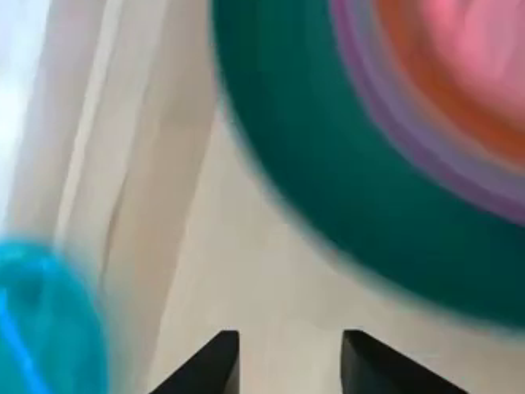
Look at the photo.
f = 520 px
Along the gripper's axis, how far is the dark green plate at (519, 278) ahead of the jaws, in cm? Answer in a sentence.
Along the tool axis, the dark green plate at (519, 278) sits beyond the tool tip by 7.4 centimetres.

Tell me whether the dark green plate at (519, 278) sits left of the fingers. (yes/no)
no

